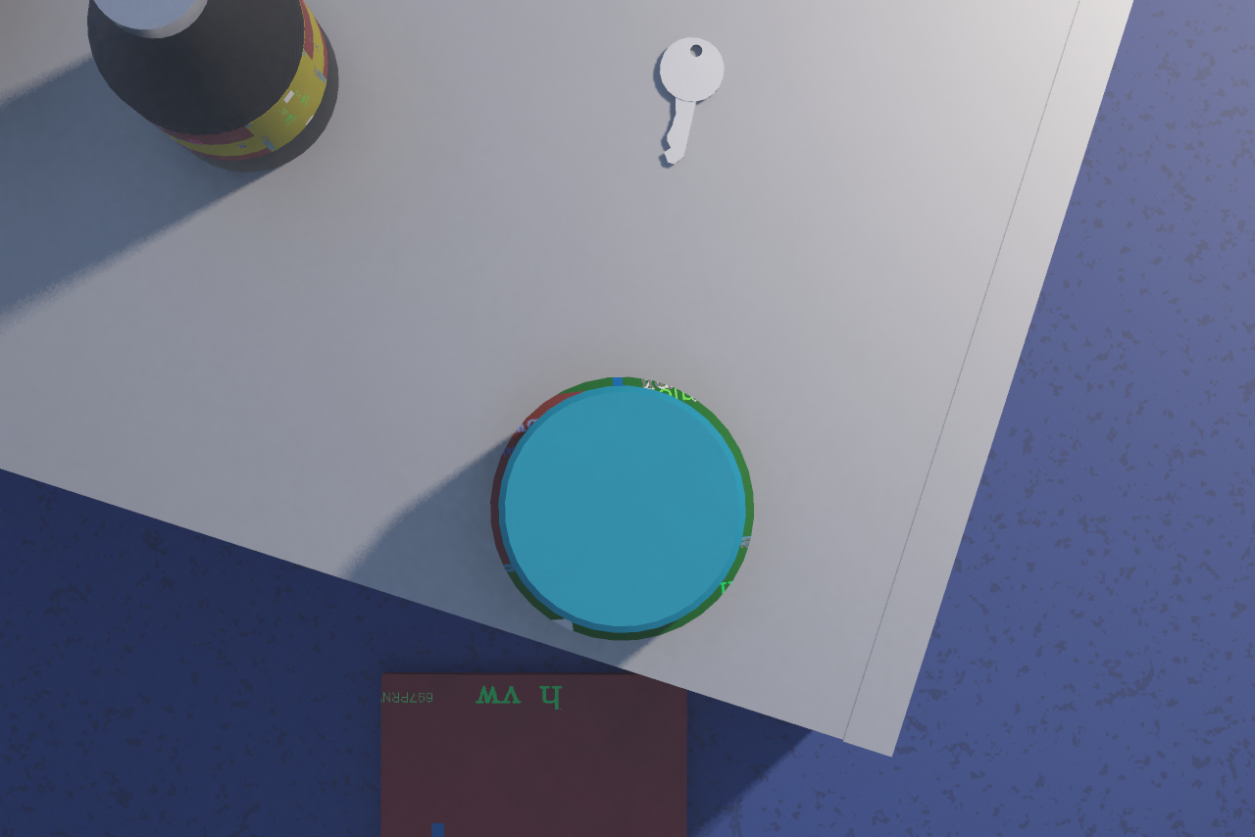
At what distance from the camera does pixel (638, 772) appear in cm? Roughly is fine.

About 132 cm.

Along the viewing direction, how far away is the jar @ (622, 509) in cm? Roughly is fine.

About 99 cm.

Which is nearer in depth, pixel (442, 80) or pixel (492, 805)?

Pixel (442, 80).

From this vantage point, how far off is the key @ (688, 86) in cm? Roughly is fine.

About 108 cm.

